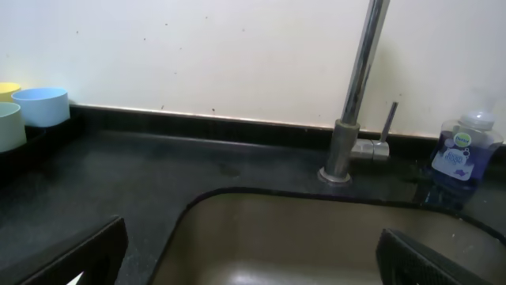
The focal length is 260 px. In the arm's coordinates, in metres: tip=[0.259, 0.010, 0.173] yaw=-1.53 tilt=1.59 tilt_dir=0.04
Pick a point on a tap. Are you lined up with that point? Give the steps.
Tap: at (352, 103)
Going straight down, the gripper lands: below the image
Gap right in the image ≈ 0.141 m
Gap up in the image ≈ 0.290 m
Image right, in the arm's axes = (cos(yaw), sin(yaw)) = (cos(-1.53), sin(-1.53)) = (0.041, -0.999)
Image up, in the arm's axes = (-sin(yaw), cos(yaw)) = (0.999, 0.041)
Move = gap right × image right + gap up × image up = 0.141 × (0.041, -0.999) + 0.290 × (0.999, 0.041) = (0.295, -0.129) m
Goal = tip + move = (0.259, 0.010) + (0.295, -0.129) = (0.554, -0.119) m
Distance to move = √(0.295² + (-0.129)²) = 0.322 m
Lined up (within 0.02 m)? 0.322 ≥ 0.02, so no
